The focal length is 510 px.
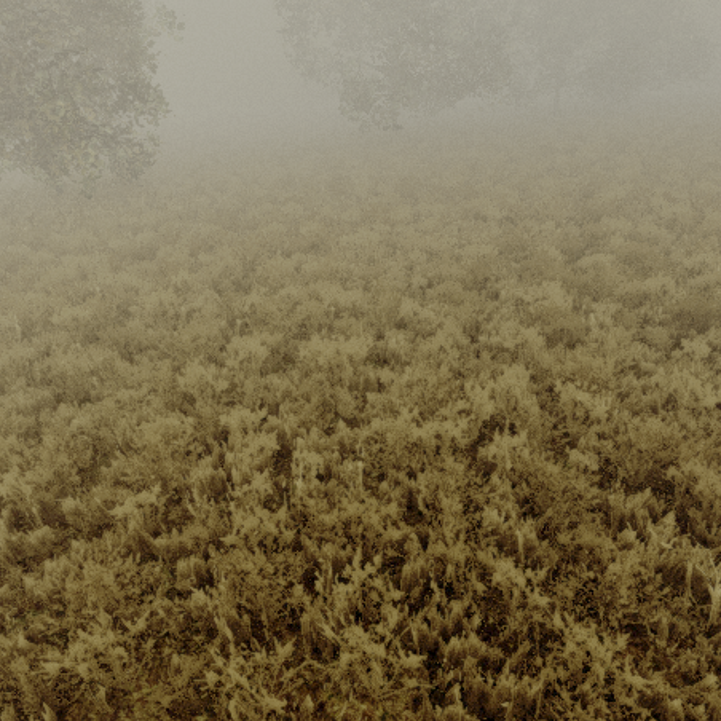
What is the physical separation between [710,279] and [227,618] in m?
8.32

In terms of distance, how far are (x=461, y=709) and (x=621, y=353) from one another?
4.83 metres

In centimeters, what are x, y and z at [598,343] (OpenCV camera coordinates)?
(292, -18, 644)

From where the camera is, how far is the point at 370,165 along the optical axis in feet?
70.8

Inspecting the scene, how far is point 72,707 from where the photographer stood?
3153 mm

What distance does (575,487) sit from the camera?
14.8 feet

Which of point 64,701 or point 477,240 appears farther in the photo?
point 477,240

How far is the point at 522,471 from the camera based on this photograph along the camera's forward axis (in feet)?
14.7

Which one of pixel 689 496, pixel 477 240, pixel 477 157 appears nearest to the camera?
pixel 689 496

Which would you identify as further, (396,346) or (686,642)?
(396,346)

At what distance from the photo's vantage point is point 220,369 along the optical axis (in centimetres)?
703

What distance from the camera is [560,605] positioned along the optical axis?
10.7 feet

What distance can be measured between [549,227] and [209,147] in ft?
93.6

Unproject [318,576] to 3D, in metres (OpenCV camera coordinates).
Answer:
(-0.32, 1.62, 3.69)

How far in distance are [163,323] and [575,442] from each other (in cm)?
646

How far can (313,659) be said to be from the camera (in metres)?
3.41

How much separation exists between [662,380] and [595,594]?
10.5 feet

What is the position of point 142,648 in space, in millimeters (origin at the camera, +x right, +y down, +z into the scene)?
(-1583, 2092, 3509)

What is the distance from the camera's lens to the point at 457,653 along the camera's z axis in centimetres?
325

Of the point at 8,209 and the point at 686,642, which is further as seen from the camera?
the point at 8,209

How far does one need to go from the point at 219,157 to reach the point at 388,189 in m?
14.9

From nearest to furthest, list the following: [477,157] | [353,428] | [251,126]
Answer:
[353,428]
[477,157]
[251,126]

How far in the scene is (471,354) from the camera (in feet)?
23.0
